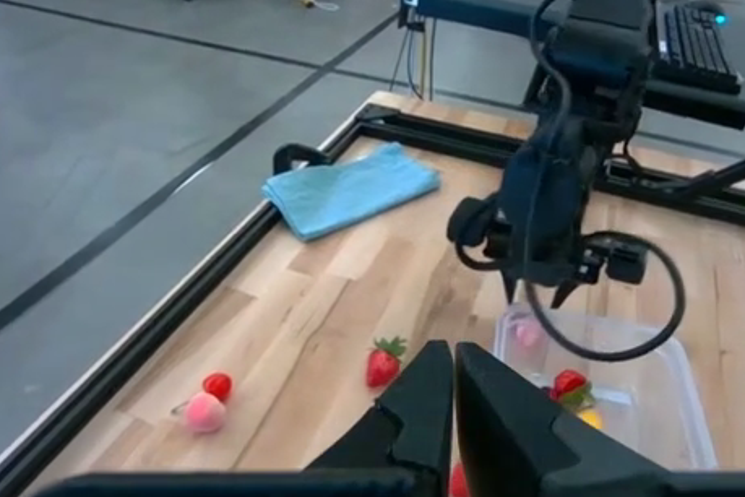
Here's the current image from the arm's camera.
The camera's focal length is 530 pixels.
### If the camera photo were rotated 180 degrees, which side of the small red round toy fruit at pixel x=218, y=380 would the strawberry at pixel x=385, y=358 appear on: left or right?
left

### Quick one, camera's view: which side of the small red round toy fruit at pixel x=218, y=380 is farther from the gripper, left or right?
left

